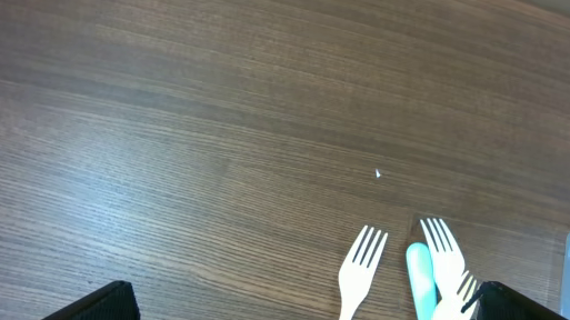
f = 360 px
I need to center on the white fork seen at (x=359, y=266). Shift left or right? Right.
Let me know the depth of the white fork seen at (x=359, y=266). 28.9 cm.
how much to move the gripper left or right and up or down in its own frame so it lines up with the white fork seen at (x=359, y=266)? Right: 4.1 cm; down: 12.3 cm.
